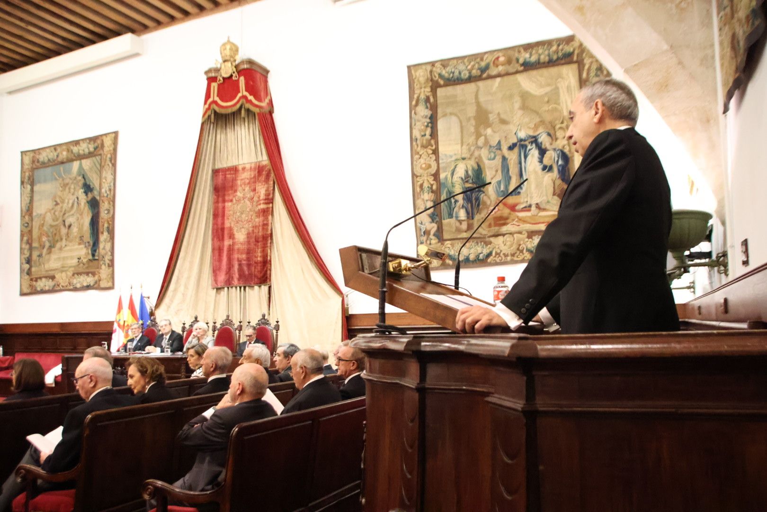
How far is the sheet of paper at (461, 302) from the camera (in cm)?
180.2
